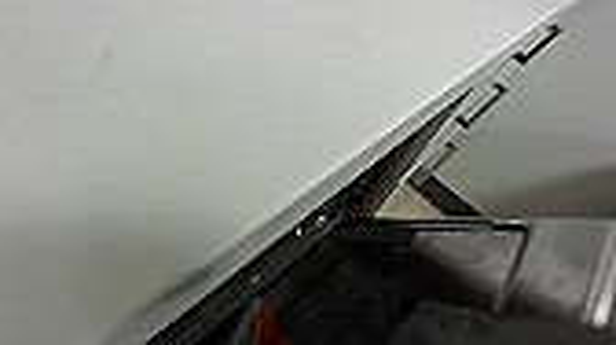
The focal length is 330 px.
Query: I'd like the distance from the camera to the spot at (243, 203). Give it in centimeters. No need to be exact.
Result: 16
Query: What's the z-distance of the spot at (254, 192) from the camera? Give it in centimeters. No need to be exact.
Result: 16
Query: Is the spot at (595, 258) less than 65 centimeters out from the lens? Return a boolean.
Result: true
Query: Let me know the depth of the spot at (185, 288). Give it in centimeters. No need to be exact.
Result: 14
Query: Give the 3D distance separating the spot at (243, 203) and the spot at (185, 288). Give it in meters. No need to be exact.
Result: 0.04
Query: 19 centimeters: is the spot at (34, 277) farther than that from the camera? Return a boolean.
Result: false
